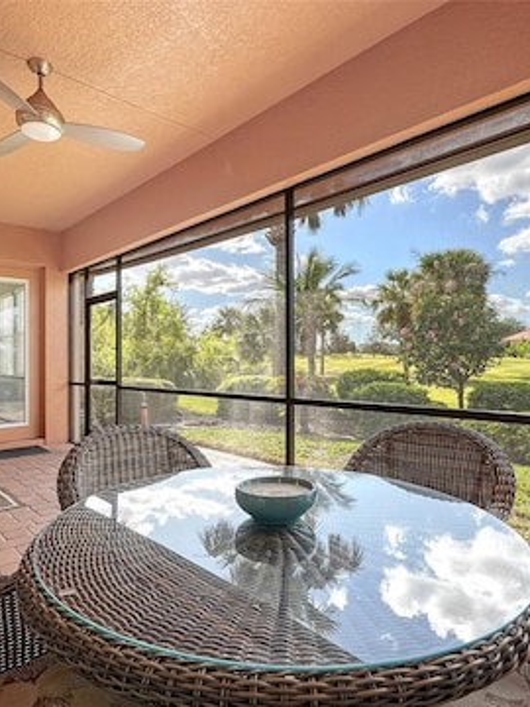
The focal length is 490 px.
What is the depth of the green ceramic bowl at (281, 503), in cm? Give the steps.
Edges: (234, 495), (316, 495)
Physical size: about 21.4 cm
Apparent size = 316 - 234 = 82 px
Depth = focal length * physical size / apparent size = 490 * 21.4 / 82 = 127.9 cm
